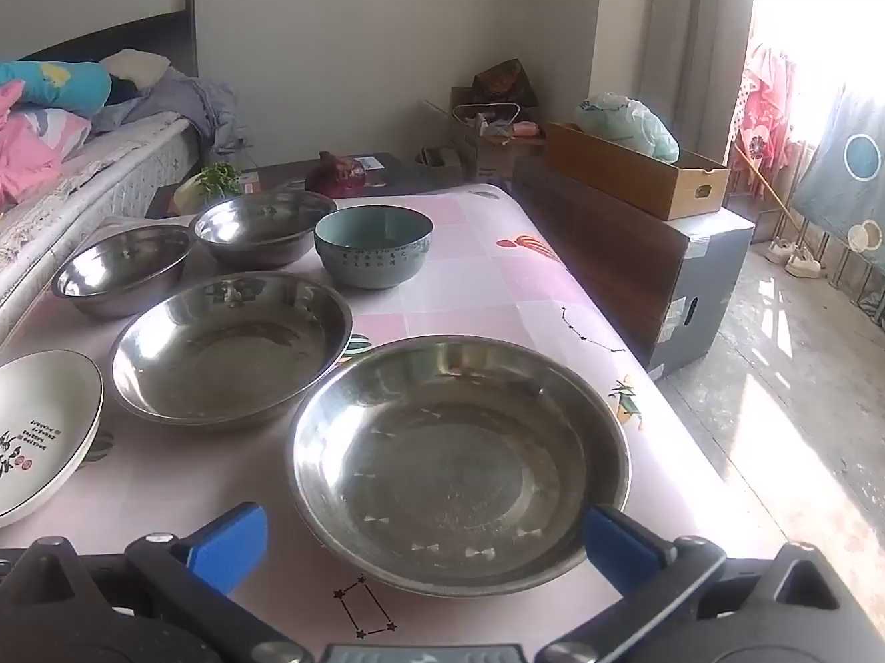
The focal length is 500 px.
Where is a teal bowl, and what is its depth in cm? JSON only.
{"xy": [373, 263], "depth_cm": 43.7}
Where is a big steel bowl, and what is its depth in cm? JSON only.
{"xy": [225, 353], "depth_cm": 40.1}
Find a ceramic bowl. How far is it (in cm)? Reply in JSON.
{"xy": [3, 450], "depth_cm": 29.3}
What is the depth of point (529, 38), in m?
1.534
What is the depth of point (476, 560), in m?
0.265
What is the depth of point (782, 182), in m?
1.859
